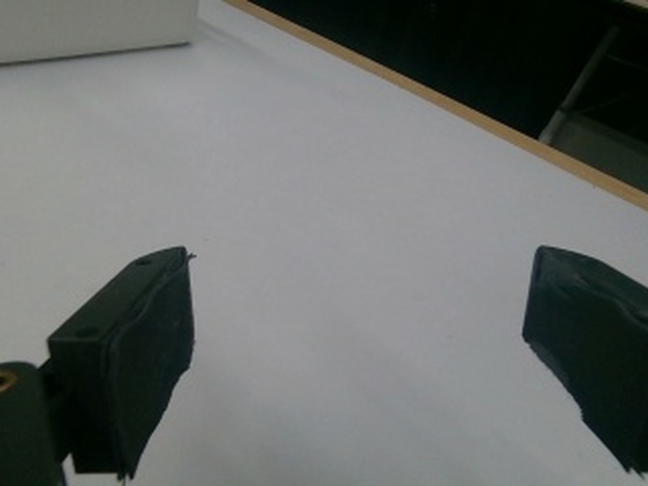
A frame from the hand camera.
- point-to-point distance the surface at (600,114)–the surface at (308,248): 1761 mm
- line length the surface at (191,67) to the surface at (5,102): 144 mm
- viewer distance to the surface at (5,102): 265 mm
- the surface at (308,248) distance to camera: 230 mm
